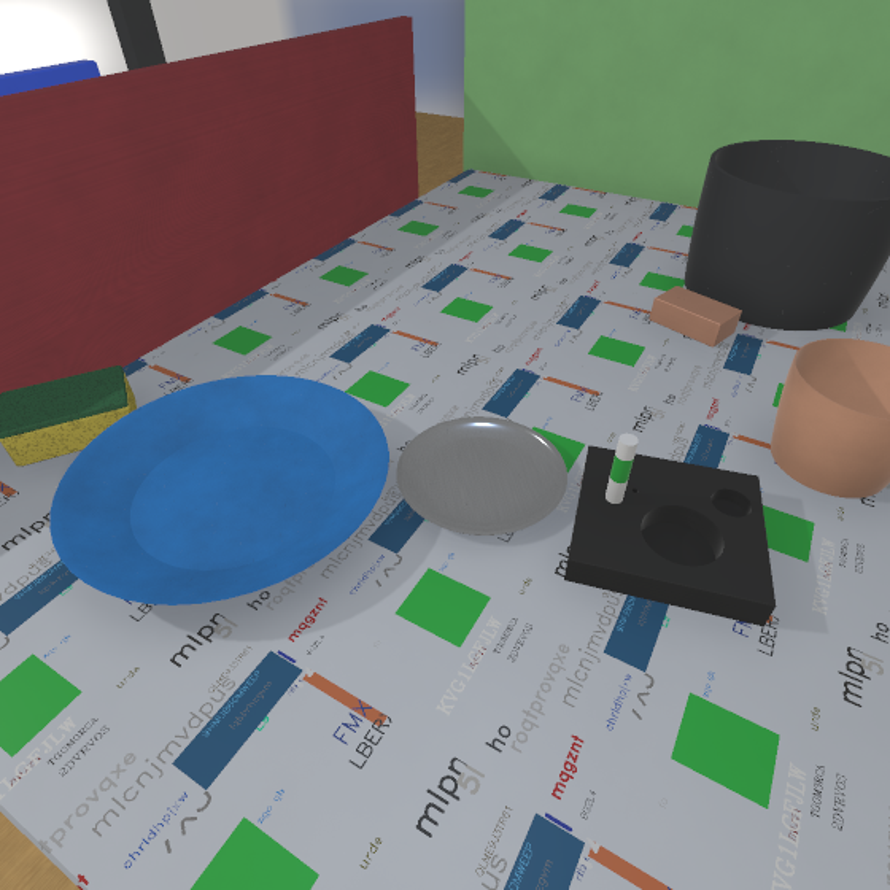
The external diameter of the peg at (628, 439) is 0.5 inches.
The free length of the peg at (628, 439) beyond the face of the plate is 2.2 inches.
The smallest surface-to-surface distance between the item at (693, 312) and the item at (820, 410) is 5.0 inches.
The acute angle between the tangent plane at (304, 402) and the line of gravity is 60°.
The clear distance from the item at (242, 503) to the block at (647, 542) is 5.4 inches.
